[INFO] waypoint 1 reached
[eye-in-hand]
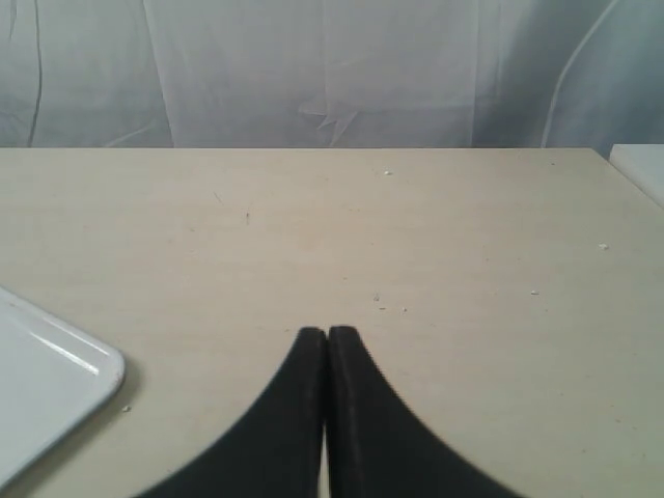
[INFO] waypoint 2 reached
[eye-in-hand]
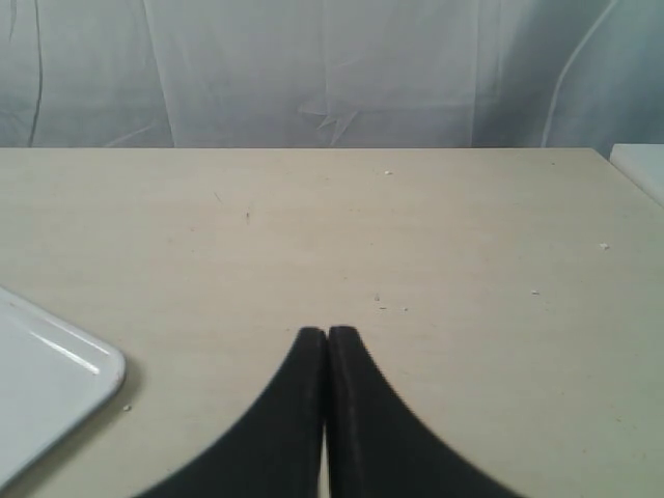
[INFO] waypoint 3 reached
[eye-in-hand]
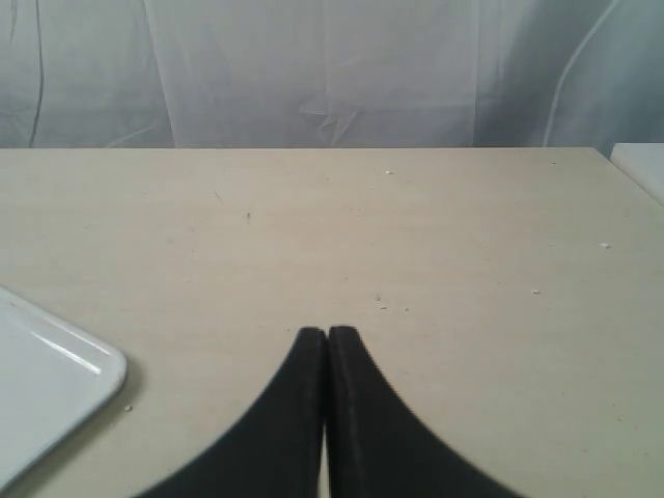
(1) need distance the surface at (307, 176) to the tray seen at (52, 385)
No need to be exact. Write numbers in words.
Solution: Thirty-five centimetres
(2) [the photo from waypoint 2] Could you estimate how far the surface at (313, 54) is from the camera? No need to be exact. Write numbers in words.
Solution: Seventy-three centimetres
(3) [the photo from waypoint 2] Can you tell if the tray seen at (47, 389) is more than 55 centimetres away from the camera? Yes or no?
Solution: No
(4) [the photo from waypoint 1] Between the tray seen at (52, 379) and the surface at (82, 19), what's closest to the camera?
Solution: The tray seen at (52, 379)
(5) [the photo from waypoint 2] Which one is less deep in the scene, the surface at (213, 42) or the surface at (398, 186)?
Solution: The surface at (398, 186)
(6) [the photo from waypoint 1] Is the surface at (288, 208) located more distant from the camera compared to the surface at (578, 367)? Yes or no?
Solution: Yes
